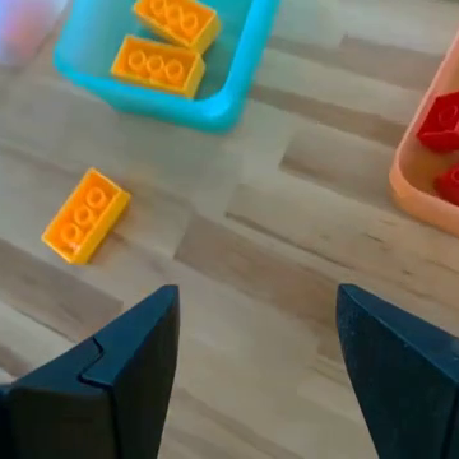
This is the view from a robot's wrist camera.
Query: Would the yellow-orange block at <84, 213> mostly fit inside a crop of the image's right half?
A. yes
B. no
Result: B
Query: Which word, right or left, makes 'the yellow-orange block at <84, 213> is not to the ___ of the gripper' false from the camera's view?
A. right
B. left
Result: B
